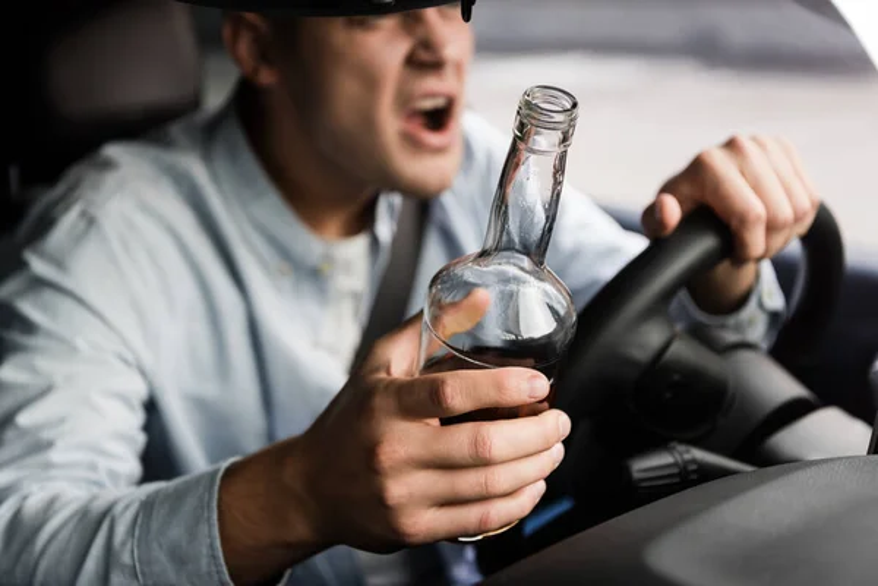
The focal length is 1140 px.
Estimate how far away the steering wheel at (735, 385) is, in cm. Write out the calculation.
Edges: (577, 426), (869, 426)
Physical size ≈ 24.1 cm
Apparent size = 869 - 577 = 292 px
Distance from the camera = focal length × physical size / apparent size = 1140 × 24.1 / 292 = 94.1 cm
